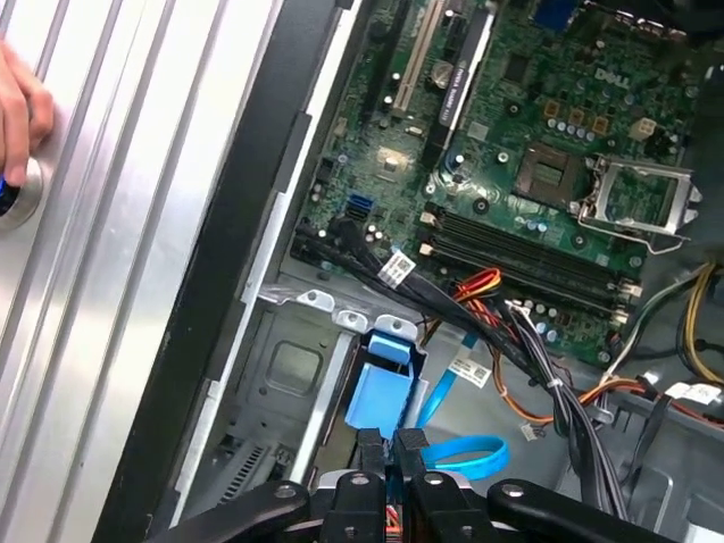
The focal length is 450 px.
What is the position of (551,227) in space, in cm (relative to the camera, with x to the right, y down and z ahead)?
(13.8, -3.2, 32.7)

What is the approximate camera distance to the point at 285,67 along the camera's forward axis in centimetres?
17.0

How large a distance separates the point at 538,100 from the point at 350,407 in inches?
10.60

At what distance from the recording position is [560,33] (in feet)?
1.090

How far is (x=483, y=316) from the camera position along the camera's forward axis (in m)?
0.278

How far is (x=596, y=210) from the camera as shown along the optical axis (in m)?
0.320

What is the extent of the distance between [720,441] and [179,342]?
252 millimetres

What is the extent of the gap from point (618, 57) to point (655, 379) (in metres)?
0.240

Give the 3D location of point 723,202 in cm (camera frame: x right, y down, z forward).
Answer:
(22.6, -4.3, 28.0)

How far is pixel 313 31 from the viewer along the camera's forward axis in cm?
17.0

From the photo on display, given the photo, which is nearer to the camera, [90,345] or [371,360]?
[371,360]

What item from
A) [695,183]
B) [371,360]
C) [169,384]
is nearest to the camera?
[169,384]

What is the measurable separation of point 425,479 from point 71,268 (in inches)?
13.27

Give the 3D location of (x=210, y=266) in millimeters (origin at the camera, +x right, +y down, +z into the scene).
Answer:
(-56, -2, 167)

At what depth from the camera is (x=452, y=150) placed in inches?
12.89

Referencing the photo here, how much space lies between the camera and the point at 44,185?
34.4 centimetres

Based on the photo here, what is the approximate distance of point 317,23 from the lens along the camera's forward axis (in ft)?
0.559

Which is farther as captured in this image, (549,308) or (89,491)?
(89,491)

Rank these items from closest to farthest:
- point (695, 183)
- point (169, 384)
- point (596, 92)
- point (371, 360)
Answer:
point (169, 384), point (371, 360), point (695, 183), point (596, 92)

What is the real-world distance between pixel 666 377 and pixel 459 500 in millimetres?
304

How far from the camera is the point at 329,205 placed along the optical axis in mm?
326

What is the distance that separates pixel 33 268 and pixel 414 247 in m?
0.293

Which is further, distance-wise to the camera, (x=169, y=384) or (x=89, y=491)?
(x=89, y=491)
